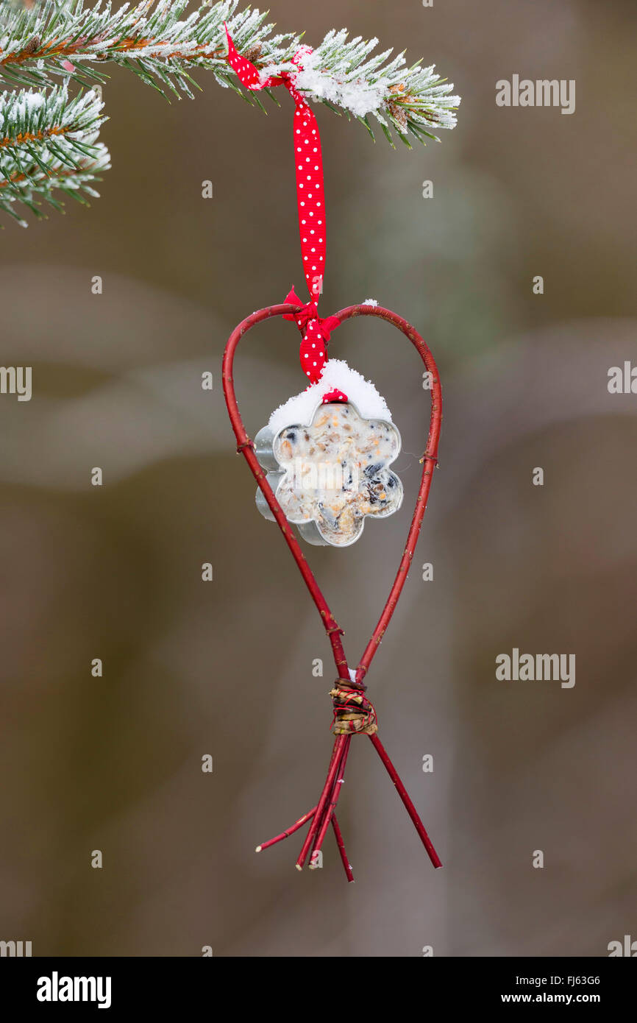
| grip width for the flower shaped cookie cutter | 7.4 cm |
| width of the red polka dot ribbon | 1.4 cm |
| the hanging ornament at (327, 466) measured width | 9.9 cm |
| Distance (the red twig at (313, 586), the red polka dot ribbon at (306, 214)) | 20.6 cm |
